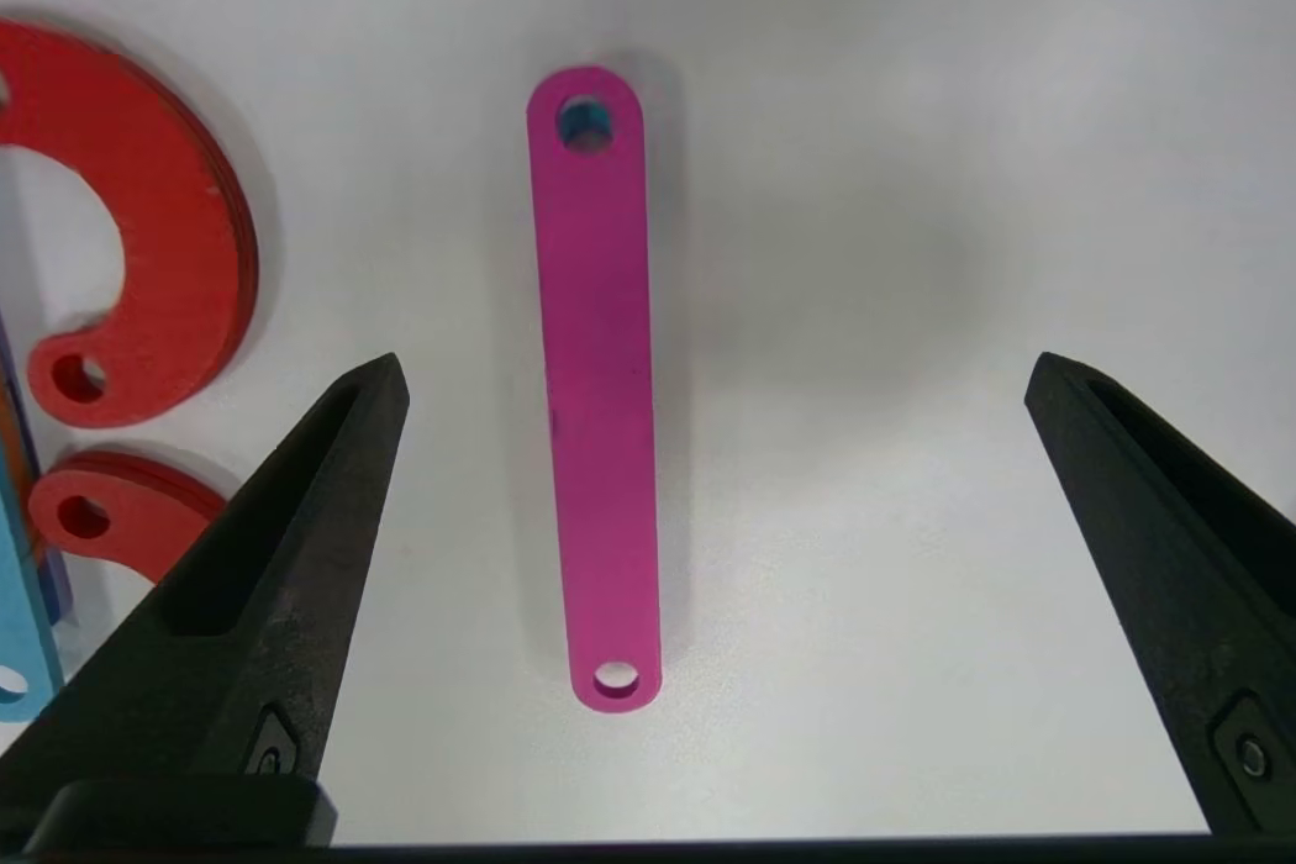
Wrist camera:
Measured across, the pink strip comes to 20 millimeters.
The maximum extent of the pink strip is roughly 130 millimeters.
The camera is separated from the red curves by 139 millimeters.
